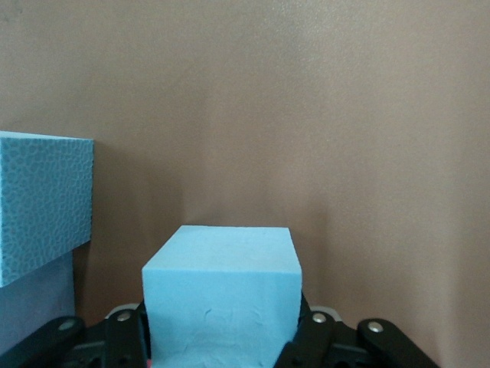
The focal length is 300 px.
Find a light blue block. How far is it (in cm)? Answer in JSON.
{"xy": [222, 287], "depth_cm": 10.5}
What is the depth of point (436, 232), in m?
0.16
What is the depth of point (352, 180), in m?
0.16
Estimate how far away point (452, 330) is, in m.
0.17
